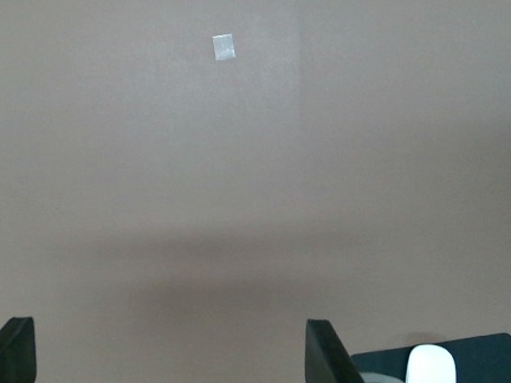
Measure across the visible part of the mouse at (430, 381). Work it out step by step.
True size ≈ 6.1 cm
Edge pixels: (406, 381), (455, 381)
Size in pixels = 455 - 406 = 49 px
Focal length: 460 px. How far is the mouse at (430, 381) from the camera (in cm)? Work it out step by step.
Distance from the camera = focal length · true size / size in pixels = 460 · 6.1 / 49 = 57.3 cm
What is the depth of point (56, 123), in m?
0.578
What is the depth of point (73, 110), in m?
0.576
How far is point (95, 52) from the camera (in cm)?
57.1
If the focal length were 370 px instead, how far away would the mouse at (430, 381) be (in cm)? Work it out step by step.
Distance from the camera = focal length · true size / size in pixels = 370 · 6.1 / 49 = 46.1 cm
